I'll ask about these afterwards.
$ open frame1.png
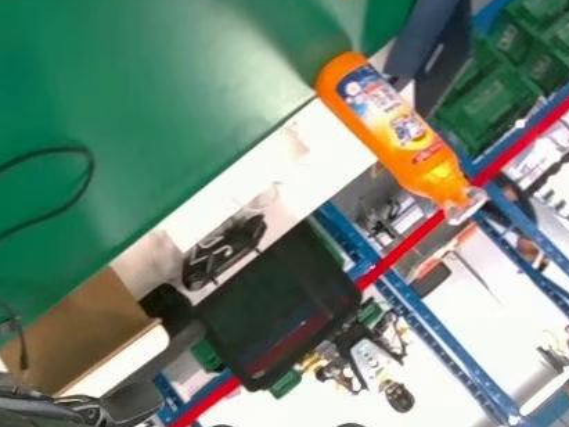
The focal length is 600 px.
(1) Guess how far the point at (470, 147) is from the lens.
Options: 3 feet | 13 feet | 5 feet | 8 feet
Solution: 8 feet
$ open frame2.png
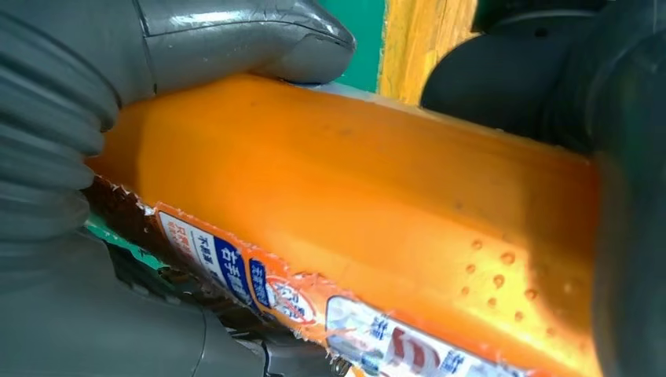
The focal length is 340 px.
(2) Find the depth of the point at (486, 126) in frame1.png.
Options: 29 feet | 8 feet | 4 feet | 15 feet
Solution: 8 feet
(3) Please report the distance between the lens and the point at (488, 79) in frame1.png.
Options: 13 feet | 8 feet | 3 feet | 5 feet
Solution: 8 feet
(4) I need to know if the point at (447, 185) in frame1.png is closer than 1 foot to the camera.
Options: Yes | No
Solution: No
